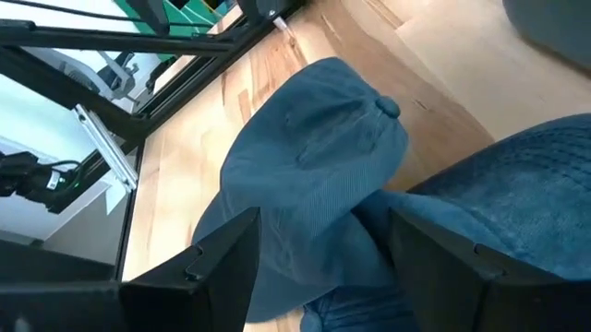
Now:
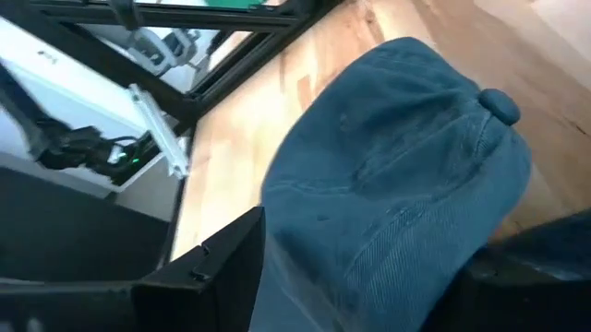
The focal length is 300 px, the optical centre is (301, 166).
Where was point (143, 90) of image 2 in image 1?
[89, 111]
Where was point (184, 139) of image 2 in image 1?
[131, 157]
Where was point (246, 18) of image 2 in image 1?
[190, 44]
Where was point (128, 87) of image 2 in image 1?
[73, 107]
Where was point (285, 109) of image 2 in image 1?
[228, 118]
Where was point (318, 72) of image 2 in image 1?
[254, 86]
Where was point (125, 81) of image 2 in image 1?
[69, 102]
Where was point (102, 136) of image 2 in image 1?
[38, 161]
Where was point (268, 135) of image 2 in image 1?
[213, 141]
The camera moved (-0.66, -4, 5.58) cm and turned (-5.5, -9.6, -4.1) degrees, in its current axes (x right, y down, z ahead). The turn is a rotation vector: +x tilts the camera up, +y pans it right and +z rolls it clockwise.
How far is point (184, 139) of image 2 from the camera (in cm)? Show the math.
Match in image 1: (131, 157)
Lens distortion: small
Without the rotation = (131, 157) rotated by (5.5, 9.6, 4.1) degrees = (193, 120)
Shift in y = 120 - 139 = -19 px
Pixels from centre = 120 - 166 = -46 px
Depth = (focal length · move down - pixels from centre · move ahead) / shift = (300 · (-4) - (-46) · 5.58) / (-19) = (-1200 - (-256.68)) / (-19) = -943.32 / (-19) = 49.6 cm
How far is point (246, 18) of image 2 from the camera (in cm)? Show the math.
Match in image 1: (190, 44)
Lens distortion: small
Without the rotation = (190, 44) rotated by (5.5, 9.6, 4.1) degrees = (250, 9)
Shift in y = 9 - 18 = -9 px, too small to triangulate
Depth ≈ 36.9 cm
